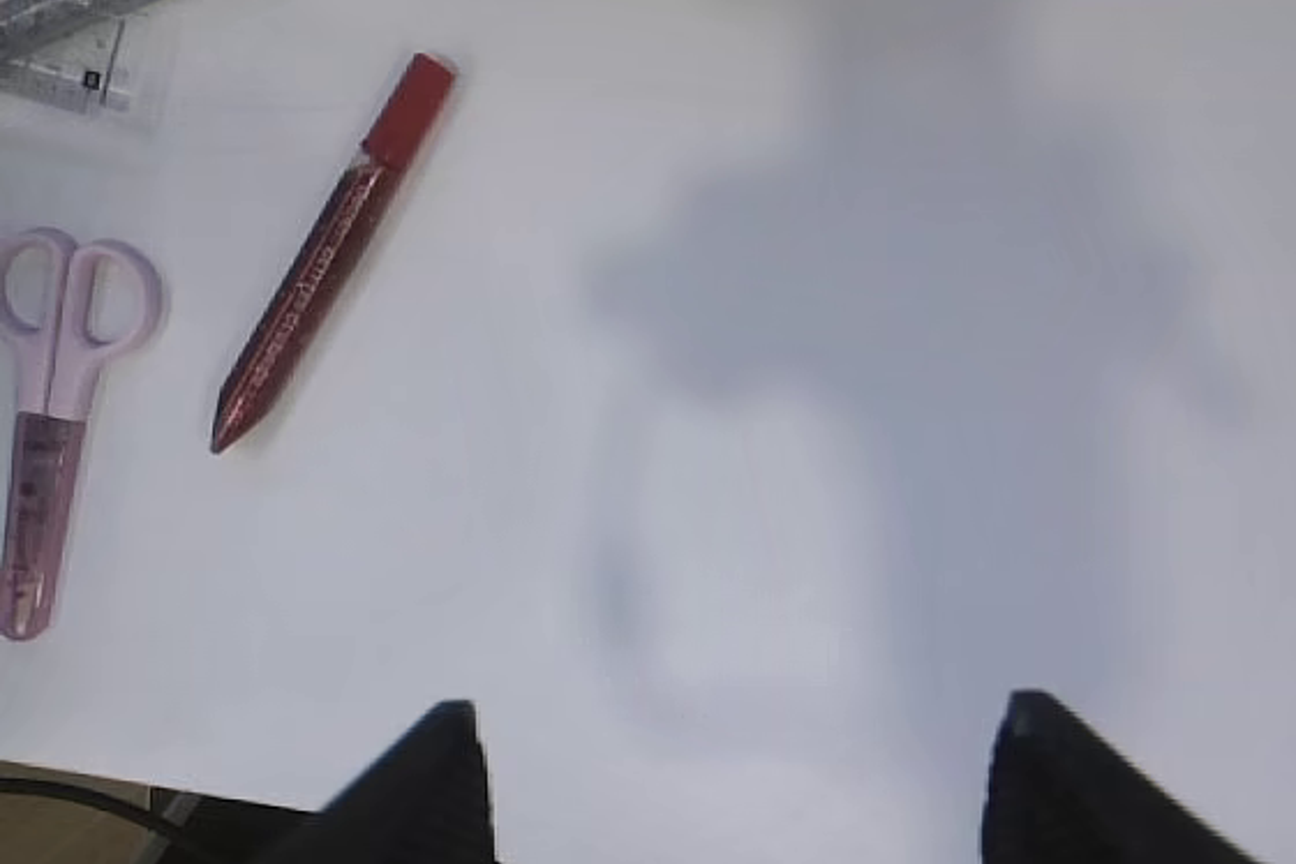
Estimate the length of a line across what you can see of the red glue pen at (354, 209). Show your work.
Physical size: about 12.9 cm
Opposite edges: (218, 451), (439, 61)
Size in pixels = sqrt((439 - 218)^2 + (451 - 61)^2) = 448 px
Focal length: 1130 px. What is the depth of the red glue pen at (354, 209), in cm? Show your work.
Distance = focal length * physical size / size in pixels = 1130 * 12.9 / 448 = 32.5 cm
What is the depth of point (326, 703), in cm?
34.3
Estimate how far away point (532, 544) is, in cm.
33.7
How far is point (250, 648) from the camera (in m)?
0.34
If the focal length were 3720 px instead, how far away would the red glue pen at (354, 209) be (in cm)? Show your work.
Distance = focal length * physical size / size in pixels = 3720 * 12.9 / 448 = 107.1 cm
